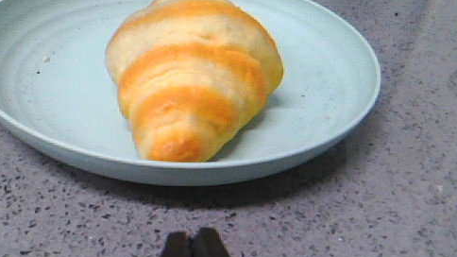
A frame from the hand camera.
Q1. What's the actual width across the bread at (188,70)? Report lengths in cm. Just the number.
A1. 7.5

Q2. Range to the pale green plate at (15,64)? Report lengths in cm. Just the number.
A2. 24.0

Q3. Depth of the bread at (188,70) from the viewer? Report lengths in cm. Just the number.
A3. 18.8

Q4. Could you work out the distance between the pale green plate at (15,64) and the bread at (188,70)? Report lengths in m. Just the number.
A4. 0.103

